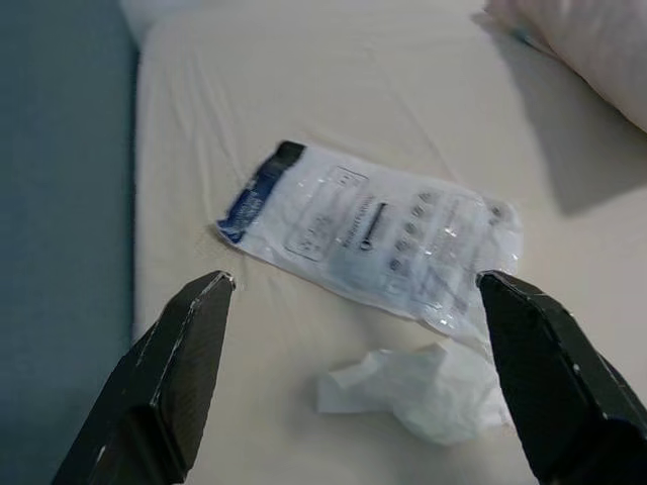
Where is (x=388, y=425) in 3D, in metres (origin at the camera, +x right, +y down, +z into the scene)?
(0.056, 0.168, 0.379)

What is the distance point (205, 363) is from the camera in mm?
88

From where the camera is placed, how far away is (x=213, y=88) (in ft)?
2.132

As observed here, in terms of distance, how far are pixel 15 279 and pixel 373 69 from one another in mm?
540

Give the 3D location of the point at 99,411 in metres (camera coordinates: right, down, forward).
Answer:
(-0.035, 0.026, 0.064)

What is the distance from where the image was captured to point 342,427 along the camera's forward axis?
381 millimetres

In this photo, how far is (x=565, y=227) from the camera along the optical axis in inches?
18.07

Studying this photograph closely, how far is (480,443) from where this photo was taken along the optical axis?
0.367 meters

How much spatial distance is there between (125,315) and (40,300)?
6.04 inches

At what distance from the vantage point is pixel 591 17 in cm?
48.3

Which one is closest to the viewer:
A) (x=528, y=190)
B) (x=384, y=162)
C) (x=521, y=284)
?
(x=521, y=284)

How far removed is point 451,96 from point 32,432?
58.3 centimetres

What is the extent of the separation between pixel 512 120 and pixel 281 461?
1.587 feet

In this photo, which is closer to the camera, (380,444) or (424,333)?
(380,444)

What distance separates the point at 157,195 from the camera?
0.537 meters

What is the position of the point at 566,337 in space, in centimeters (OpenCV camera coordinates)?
(4.3, 1.8, 7.5)

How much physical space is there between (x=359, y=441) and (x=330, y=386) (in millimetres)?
54

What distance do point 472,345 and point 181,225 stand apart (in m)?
0.357

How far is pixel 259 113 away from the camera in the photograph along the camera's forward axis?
0.613 m

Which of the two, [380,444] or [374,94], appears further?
[374,94]

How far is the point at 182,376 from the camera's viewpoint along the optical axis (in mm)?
74

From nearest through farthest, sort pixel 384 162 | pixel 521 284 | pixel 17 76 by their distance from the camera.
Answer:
pixel 521 284, pixel 17 76, pixel 384 162
